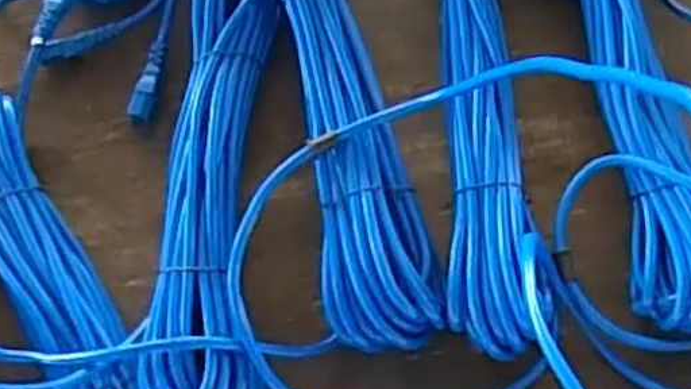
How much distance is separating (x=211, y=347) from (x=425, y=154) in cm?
21.4

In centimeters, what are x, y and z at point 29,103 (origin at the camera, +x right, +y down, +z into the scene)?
(-24.0, -6.9, 66.4)

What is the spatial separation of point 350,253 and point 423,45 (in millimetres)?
199

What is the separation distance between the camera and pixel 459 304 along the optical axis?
549 mm

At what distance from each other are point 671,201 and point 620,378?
118 mm

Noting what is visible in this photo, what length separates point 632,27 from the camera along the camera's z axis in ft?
2.050

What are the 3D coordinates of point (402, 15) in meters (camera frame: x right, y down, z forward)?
(0.045, -0.141, 0.682)

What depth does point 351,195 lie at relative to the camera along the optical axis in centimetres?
57.2

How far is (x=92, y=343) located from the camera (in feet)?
1.806

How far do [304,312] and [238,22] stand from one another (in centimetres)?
21.5

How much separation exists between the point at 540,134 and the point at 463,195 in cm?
11.0

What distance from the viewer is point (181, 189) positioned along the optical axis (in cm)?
59.0

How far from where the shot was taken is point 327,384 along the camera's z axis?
0.574 metres

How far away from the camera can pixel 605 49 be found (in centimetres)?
62.6

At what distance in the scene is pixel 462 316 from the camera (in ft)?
1.791

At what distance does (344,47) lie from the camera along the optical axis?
2.043ft

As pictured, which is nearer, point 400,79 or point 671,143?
point 671,143

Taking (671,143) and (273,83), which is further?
(273,83)

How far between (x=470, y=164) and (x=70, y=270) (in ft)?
0.898

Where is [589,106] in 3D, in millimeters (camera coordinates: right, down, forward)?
(180, -66, 647)
